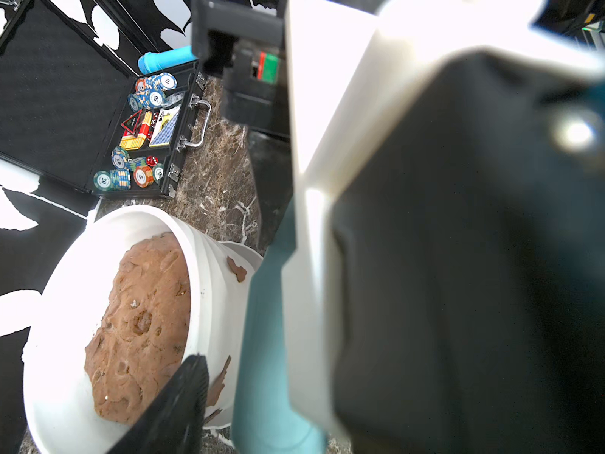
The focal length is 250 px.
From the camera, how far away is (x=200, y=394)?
8.6 cm

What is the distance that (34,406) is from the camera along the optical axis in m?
0.194

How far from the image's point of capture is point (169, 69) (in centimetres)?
54.2

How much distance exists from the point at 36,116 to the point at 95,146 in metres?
0.104

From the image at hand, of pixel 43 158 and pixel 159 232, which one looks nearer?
pixel 159 232

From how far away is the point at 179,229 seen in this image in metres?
0.202

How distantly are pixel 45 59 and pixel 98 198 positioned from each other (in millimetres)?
257

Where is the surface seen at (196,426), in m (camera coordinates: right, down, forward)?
(-0.035, 0.061, 0.082)

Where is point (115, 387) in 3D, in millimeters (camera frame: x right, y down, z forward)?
(-182, 146, 231)

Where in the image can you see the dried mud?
[236,269]

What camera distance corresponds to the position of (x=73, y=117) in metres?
0.464

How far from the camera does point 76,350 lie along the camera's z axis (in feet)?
0.807

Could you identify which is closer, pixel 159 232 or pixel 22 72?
pixel 159 232

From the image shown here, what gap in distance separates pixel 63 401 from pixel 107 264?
0.411 feet

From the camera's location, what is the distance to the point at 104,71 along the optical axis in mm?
522

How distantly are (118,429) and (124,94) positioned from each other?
641 millimetres

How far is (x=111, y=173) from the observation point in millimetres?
486

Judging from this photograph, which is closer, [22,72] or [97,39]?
[22,72]
